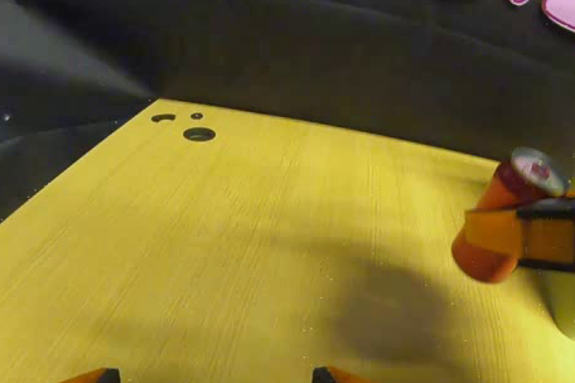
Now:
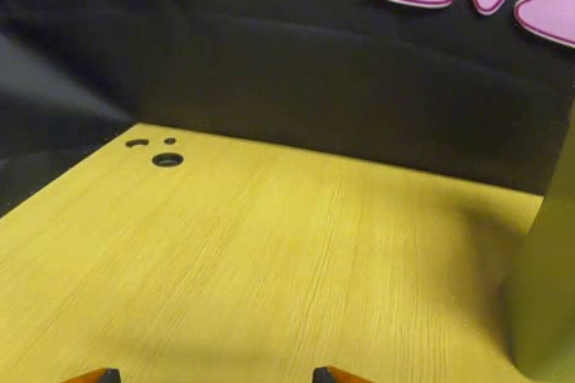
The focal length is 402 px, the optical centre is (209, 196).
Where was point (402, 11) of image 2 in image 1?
out of view
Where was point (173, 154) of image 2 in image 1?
[203, 129]
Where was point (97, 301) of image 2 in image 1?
[165, 280]
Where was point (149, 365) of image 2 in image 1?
[235, 343]
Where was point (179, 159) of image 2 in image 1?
[210, 134]
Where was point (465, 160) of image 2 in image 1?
[488, 141]
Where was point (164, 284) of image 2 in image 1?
[230, 259]
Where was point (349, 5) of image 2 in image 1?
out of view
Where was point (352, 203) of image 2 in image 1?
[390, 180]
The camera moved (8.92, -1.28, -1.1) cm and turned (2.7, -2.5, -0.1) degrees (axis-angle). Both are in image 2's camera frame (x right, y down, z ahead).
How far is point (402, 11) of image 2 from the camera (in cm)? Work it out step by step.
Same point in image 1: out of view, so can't triangulate
Depth ≈ 46.1 cm
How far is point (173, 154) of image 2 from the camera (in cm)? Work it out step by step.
Same point in image 1: (203, 129)
Lens distortion: too large to triangulate
Depth ≈ 71.3 cm
